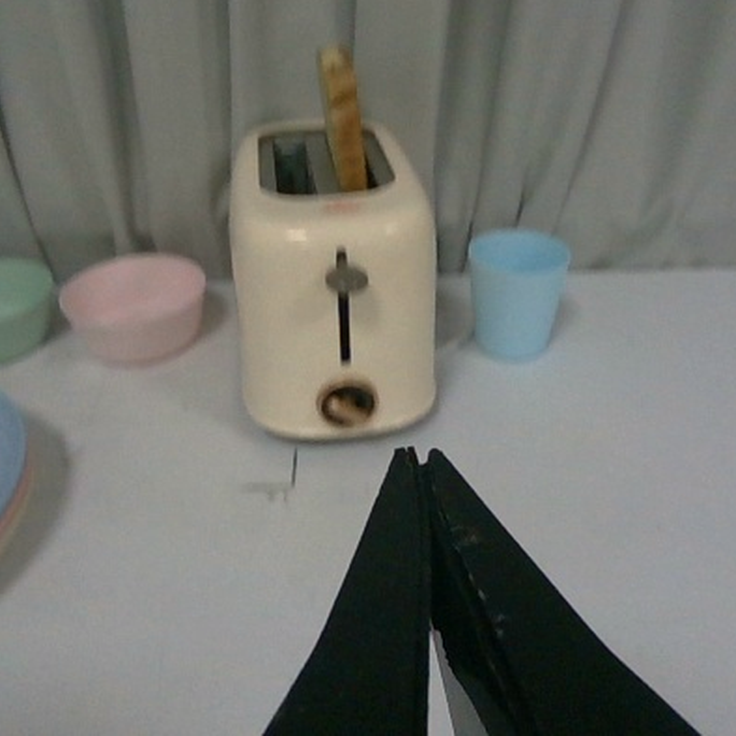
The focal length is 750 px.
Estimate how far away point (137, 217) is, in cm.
66.9
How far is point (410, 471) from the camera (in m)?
0.092
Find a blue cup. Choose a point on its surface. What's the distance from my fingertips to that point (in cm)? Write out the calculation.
Where the fingertips would meet: pixel (386, 463), depth: about 10.0 cm
Blue cup: pixel (516, 296), depth: about 55.8 cm
Forward = object depth - fingertip depth = 55.8 - 10.0 = 45.8 cm
Right of the fingertips: about 13.4 cm
Down from the fingertips: about -2.3 cm
Straight-line distance = sqrt(forward^2 + right^2 + down^2) = sqrt(45.8^2 + 13.4^2 + (-2.3)^2) = 47.8 cm
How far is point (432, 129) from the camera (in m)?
0.595
